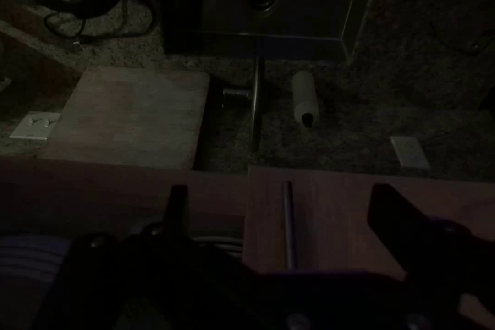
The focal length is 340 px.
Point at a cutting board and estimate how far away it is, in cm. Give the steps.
Location: (129, 123)
Edges: (63, 110), (201, 122)
Size in pixels = √((201 - 63)² + (122 - 110)²) = 139 px
True size ≈ 38.7 cm
Distance from the camera = focal length × true size / size in pixels = 340 × 38.7 / 139 = 94.7 cm
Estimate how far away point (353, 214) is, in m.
0.363
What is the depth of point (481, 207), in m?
0.368
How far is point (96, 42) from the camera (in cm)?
100.2
